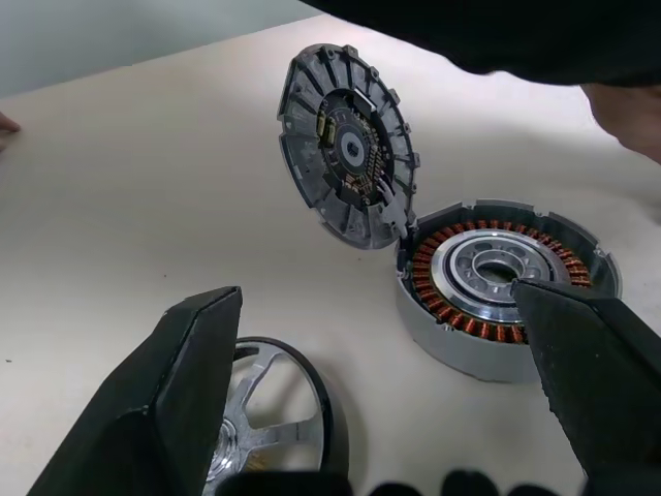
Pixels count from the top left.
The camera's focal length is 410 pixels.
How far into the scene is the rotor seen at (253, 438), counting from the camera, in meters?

approx. 0.121 m

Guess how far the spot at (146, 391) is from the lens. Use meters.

approx. 0.061 m

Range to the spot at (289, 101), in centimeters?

approx. 14.7 cm

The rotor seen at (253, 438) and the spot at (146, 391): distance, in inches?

approx. 2.7 in

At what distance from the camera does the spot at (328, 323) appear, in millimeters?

approx. 191 mm

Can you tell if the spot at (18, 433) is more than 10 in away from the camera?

nope

